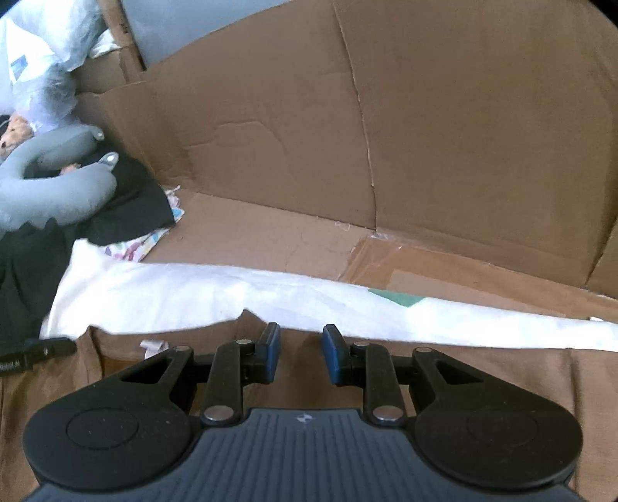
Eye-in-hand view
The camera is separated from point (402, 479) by 4 cm.
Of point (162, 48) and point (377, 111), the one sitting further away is point (162, 48).
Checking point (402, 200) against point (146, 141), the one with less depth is point (402, 200).
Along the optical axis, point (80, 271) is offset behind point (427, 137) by 10 cm.
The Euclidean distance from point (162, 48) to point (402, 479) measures 46 cm.
